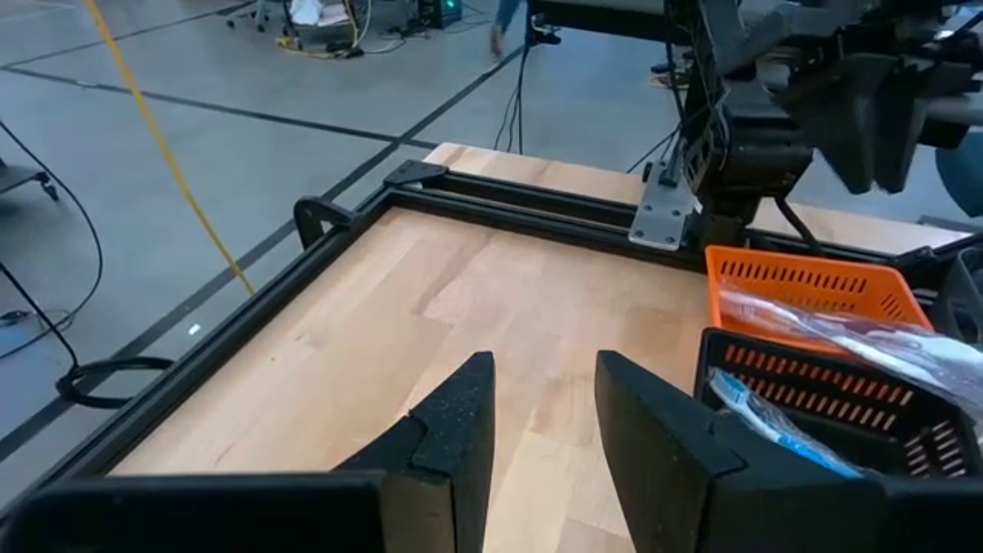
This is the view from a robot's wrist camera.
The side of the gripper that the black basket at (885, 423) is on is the right.
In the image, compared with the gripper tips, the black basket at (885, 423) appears lower.
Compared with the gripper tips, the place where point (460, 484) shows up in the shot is lower.
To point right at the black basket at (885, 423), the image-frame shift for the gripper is down.
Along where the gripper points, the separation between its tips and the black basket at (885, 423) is 186 mm.
